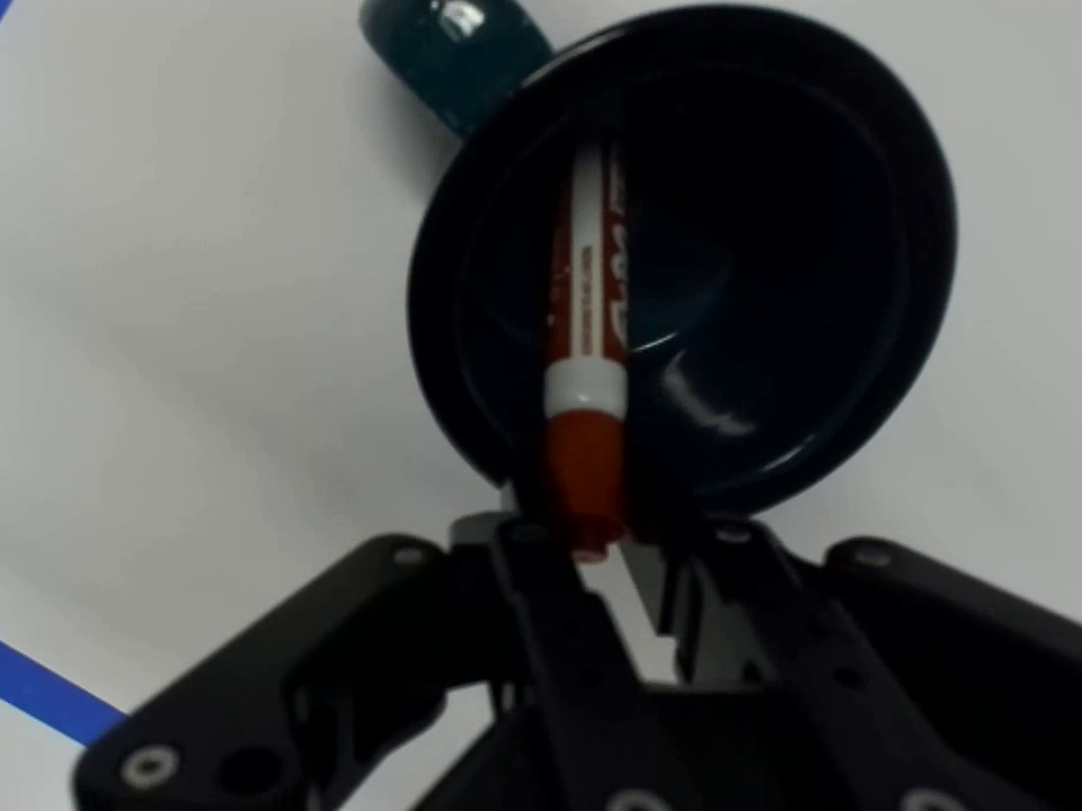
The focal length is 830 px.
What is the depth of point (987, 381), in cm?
26.0
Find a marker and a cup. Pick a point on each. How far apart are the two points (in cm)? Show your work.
Marker: pixel (587, 304), depth ≈ 16.9 cm
Cup: pixel (931, 254), depth ≈ 16.1 cm
Offset in the image plane ≈ 6.6 cm
Depth offset = 16.9 - 16.1 = 0.8 cm
Straight-line distance = √(offset in the image plane² + depth offset²) = √(6.6² + 0.8²) = 6.6 cm
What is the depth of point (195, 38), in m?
0.221
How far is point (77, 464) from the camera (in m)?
0.272
